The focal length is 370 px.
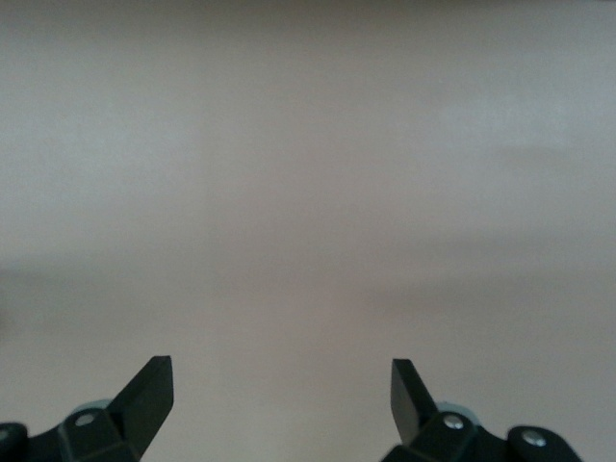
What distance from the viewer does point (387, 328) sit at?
60.1 centimetres

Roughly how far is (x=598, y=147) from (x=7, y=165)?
2.914ft

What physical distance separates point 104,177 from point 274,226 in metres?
0.262

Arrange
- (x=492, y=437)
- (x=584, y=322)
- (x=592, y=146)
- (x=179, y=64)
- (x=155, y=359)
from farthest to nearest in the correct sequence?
1. (x=584, y=322)
2. (x=592, y=146)
3. (x=179, y=64)
4. (x=155, y=359)
5. (x=492, y=437)

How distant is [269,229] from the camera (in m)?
0.569

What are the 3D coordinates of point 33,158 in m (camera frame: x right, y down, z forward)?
(-0.406, -0.109, 0.540)

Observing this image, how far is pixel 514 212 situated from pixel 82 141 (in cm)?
66.1

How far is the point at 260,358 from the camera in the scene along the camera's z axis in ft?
1.971

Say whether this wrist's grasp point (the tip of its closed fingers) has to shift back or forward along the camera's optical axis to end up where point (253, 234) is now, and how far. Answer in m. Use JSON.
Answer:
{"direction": "forward", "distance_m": 0.406}

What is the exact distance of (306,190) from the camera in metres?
0.562

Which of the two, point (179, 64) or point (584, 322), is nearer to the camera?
point (179, 64)

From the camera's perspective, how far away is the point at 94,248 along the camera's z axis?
56.4 centimetres

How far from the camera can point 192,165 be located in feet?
1.805

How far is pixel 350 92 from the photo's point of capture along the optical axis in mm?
543

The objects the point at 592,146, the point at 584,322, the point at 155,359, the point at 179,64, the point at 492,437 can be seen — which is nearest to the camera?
the point at 492,437

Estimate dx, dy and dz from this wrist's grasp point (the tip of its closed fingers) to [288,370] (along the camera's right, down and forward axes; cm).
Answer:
(-2.5, 16.5, 44.2)

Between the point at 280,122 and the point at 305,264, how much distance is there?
0.216m

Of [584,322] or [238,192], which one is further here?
[584,322]

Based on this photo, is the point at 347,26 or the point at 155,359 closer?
the point at 155,359

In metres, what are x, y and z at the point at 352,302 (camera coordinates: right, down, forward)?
(0.067, 0.111, 0.592)

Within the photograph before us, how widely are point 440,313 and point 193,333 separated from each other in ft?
1.300

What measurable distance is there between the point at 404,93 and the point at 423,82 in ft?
0.107

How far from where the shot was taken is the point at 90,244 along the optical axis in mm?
563

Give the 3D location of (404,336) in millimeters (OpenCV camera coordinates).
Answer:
(153, 169, 604)

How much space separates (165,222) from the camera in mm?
562

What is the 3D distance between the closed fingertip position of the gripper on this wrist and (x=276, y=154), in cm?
42.8

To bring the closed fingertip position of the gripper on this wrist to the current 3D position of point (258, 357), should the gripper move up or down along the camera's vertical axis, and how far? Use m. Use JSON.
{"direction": "down", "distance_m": 0.142}
